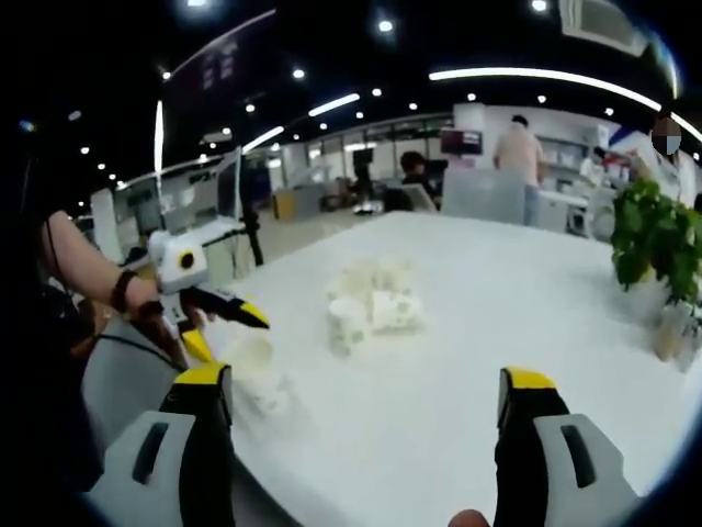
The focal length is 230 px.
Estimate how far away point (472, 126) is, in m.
4.037
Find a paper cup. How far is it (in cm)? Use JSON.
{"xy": [349, 328], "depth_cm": 30.6}
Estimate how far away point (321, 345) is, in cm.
36.4
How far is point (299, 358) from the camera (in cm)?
33.8
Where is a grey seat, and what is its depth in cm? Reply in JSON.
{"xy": [488, 194], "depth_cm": 100.2}
